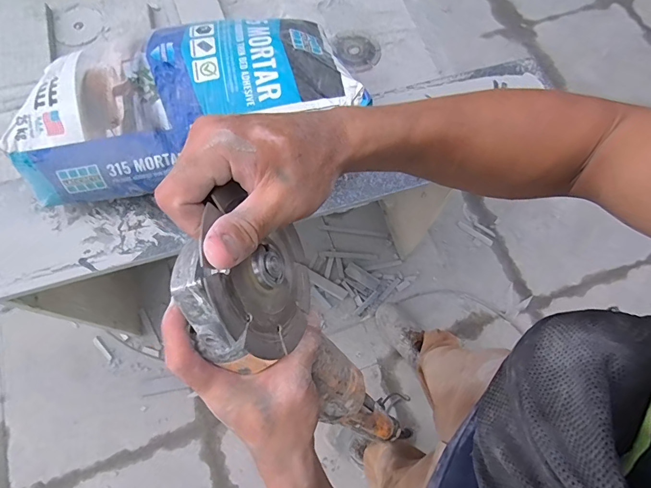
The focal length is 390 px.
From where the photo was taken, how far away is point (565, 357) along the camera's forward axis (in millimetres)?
287

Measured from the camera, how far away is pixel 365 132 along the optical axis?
0.774ft

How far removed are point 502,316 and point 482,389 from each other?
32.90 inches

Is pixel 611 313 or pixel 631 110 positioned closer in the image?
pixel 631 110

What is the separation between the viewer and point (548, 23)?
1785mm

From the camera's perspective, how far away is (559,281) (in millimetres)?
1376

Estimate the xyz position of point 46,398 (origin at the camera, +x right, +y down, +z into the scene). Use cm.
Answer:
(-86.6, 47.9, 119.6)

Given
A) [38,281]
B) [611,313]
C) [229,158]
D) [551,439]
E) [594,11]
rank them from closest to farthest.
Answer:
[229,158], [551,439], [611,313], [38,281], [594,11]

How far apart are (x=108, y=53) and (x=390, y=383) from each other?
1152mm

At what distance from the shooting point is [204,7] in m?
0.818

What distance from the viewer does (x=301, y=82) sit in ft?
1.844

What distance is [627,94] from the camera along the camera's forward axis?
175.0 centimetres

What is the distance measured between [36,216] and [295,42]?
1.646 ft

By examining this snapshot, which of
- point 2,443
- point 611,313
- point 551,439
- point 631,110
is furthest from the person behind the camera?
point 2,443

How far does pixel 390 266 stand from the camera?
1412 millimetres

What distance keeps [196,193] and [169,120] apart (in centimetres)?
42.8

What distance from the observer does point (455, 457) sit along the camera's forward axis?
1.626 ft

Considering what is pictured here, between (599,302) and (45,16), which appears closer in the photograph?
(45,16)

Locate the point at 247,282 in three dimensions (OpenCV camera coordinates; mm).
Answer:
(-44, 22, 216)

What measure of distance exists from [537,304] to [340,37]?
109.6 cm

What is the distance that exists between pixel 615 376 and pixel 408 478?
0.451m

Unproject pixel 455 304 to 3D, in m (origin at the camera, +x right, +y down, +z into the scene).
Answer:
(0.462, 0.215, 1.367)

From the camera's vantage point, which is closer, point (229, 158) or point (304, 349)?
point (229, 158)
